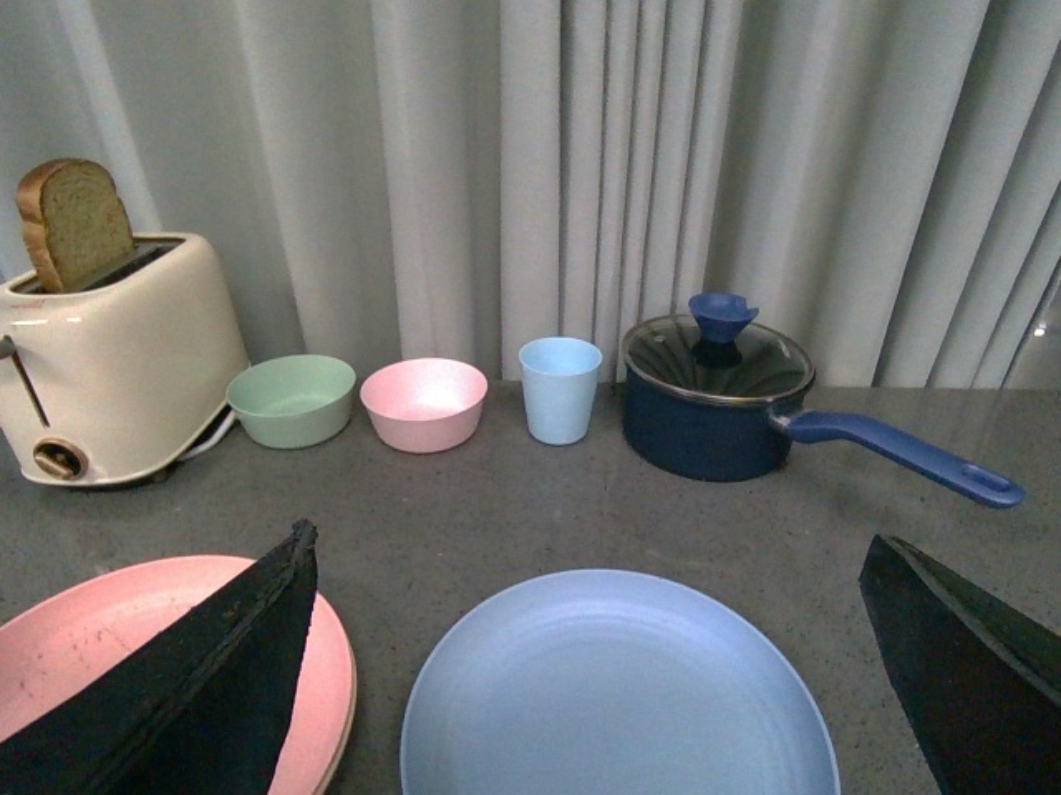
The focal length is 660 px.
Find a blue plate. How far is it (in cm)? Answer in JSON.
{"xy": [614, 686], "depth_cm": 39.0}
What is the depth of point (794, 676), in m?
0.37
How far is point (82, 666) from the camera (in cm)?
38.4
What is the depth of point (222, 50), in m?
0.58
